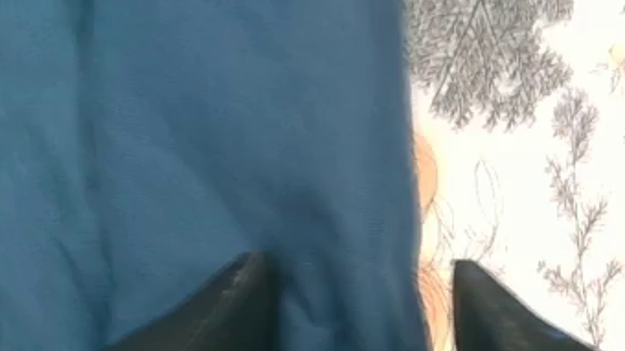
Q1. What's the remaining forward stroke to the cloth at (96, 52)?
A. 6 in B. 2 in C. 3 in D. 11 in
A1. B.

Q2. Does reaching the cloth at (96, 52) mean moving the hand left or right?
A. left B. right
A2. A.

